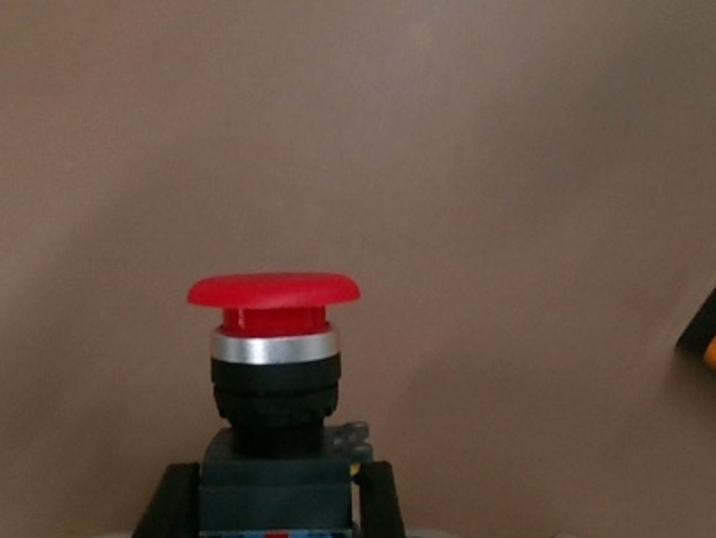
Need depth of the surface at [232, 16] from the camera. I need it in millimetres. 405 millimetres
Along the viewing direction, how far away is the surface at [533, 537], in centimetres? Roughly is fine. 43 centimetres
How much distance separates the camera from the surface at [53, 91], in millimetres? 398 millimetres
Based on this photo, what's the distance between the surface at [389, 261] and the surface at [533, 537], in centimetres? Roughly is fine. 19 centimetres
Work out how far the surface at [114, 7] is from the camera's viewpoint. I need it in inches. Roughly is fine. 16 inches
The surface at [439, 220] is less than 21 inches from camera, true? yes
